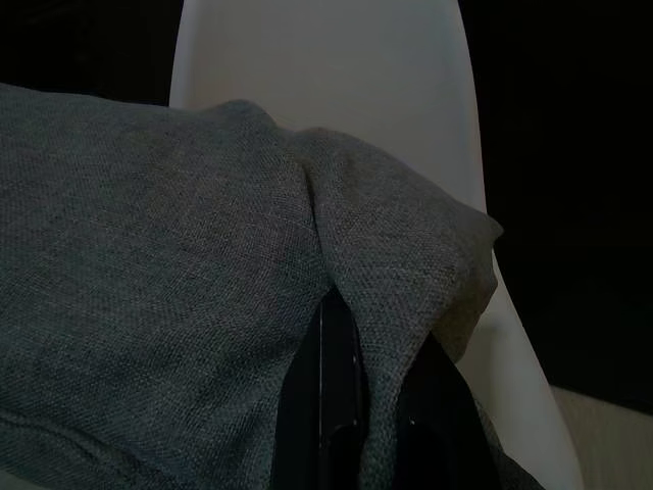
Camera distance of point 291,425? Tell me briefly.
Point 291,425 is at a depth of 0.067 metres.

depth from camera for point 578,392
Tell me briefly.
The estimated depth of point 578,392 from the camera is 0.875 metres.

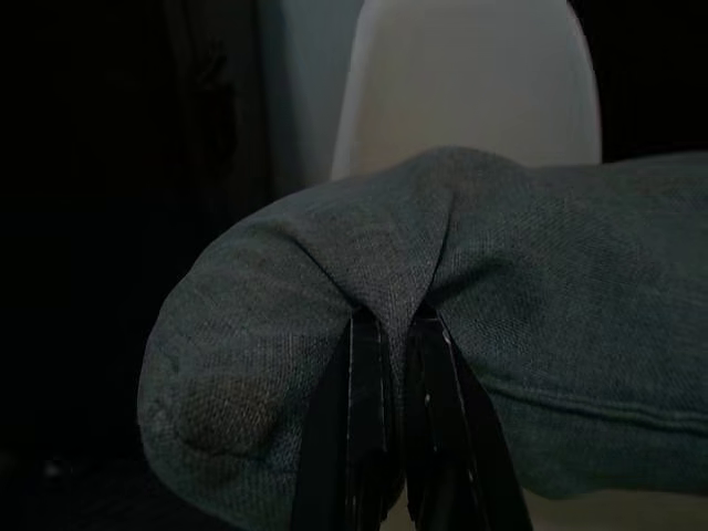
Camera distance of point 314,368? Tell me briefly.
Point 314,368 is at a depth of 0.092 metres.

depth from camera for point 657,425
Tell me briefly.
The estimated depth of point 657,425 from the camera is 0.093 metres.

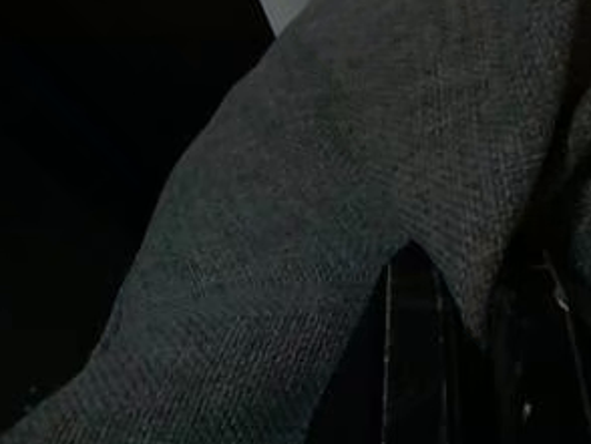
Camera distance of point 256,356? Tell me briefly.
Point 256,356 is at a depth of 0.103 metres.

depth from camera for point 175,217
Tell me briefly.
The estimated depth of point 175,217 from the camera is 0.126 metres.

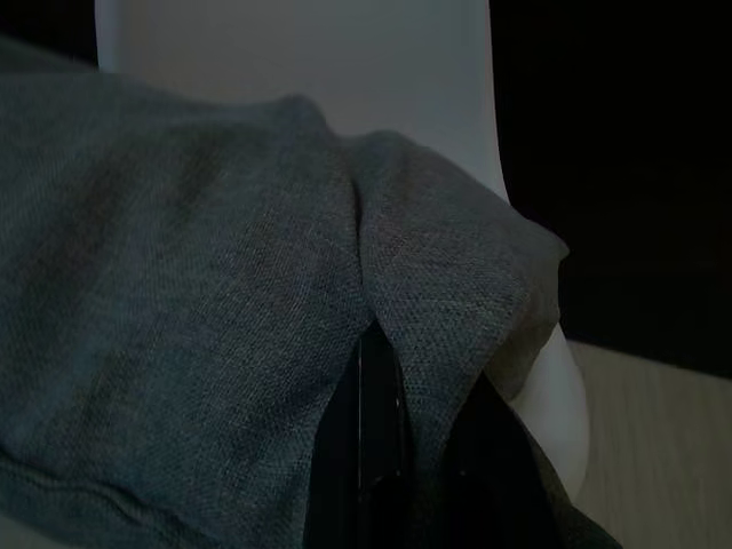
Camera distance of point 53,452? Tell me briefly.
Point 53,452 is at a depth of 0.092 metres.

depth from camera for point 21,416
Tell me briefly.
The estimated depth of point 21,416 from the camera is 0.097 metres.

